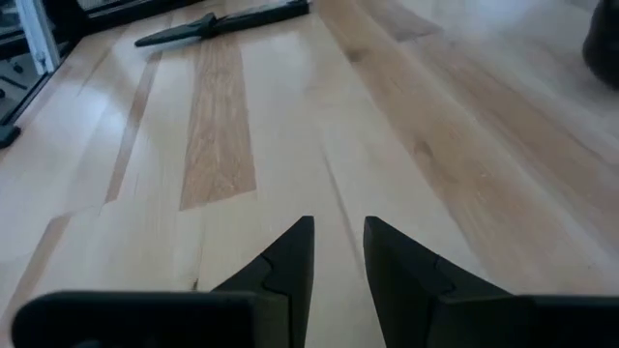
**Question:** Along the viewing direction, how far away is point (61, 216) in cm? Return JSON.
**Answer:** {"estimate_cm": 19.4}

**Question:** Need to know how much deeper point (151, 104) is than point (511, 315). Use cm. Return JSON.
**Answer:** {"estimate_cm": 23.1}

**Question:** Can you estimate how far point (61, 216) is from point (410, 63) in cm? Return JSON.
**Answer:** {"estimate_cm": 25.6}

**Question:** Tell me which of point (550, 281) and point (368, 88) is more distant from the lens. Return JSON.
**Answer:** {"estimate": "point (368, 88)"}

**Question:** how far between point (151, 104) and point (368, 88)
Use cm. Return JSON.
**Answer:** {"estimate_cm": 18.4}

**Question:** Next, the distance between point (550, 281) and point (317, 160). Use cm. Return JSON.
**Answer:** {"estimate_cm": 11.8}

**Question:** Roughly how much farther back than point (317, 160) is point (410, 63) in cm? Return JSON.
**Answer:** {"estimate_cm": 5.0}

